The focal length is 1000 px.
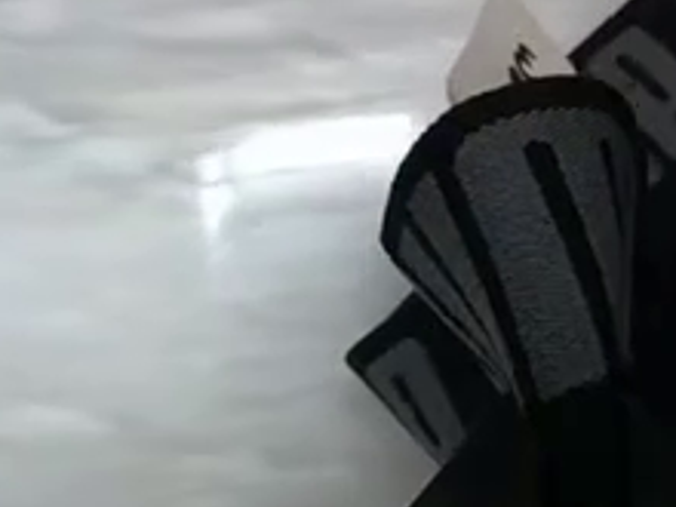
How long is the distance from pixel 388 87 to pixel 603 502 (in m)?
0.120

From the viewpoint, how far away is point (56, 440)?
0.180 meters

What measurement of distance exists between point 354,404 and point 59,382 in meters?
0.052

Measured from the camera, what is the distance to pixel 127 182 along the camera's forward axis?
18.7 cm

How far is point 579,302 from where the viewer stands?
0.318 feet

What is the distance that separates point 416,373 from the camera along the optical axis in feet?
0.591

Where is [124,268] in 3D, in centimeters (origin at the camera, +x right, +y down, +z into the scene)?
(-3.7, 0.3, 18.5)

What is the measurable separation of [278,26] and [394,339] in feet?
0.206

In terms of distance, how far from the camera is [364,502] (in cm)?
18.1

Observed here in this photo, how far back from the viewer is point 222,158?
0.616ft

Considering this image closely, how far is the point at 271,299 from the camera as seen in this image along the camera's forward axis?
7.28 inches

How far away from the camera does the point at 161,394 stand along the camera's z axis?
0.182m

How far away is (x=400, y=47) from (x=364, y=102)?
1.3 cm

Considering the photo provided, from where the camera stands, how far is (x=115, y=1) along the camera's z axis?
0.190 metres

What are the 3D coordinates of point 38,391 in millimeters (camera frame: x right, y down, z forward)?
(-51, 24, 181)

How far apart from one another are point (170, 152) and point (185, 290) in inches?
1.00

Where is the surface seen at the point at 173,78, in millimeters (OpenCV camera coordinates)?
(-29, -32, 189)

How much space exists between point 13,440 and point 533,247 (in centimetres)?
11.6
